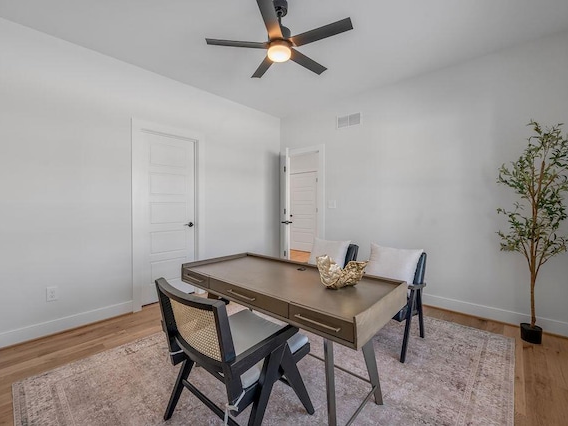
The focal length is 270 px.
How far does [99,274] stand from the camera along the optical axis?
2.78 m

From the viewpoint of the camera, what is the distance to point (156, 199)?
3.24 meters

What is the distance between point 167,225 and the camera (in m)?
3.36

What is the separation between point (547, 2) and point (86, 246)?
14.8 feet

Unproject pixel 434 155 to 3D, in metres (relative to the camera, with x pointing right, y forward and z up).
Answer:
(1.75, 3.18, 0.67)

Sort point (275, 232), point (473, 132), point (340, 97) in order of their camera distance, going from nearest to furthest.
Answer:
point (473, 132), point (340, 97), point (275, 232)

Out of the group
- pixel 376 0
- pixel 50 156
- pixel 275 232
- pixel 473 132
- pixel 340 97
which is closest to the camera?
pixel 376 0

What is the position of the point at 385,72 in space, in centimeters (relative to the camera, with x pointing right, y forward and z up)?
(119, 319, 165)

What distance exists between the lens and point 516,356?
2171 millimetres

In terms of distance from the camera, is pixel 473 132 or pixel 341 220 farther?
pixel 341 220

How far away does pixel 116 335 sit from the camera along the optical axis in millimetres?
2478

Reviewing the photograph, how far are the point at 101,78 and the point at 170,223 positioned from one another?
1.71 metres

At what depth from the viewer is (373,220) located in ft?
12.0

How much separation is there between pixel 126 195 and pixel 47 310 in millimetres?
1285

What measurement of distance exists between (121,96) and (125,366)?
2.65 meters

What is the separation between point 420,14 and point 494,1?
1.71ft

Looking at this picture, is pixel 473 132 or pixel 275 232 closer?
pixel 473 132

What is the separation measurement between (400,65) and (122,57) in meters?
3.02

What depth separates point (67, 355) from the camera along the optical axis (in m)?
2.14

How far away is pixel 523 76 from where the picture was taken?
8.75ft

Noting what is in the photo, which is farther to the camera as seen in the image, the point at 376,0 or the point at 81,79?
the point at 81,79

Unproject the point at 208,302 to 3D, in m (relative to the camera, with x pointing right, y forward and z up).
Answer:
(-0.29, 1.03, -0.34)

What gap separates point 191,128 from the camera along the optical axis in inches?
139
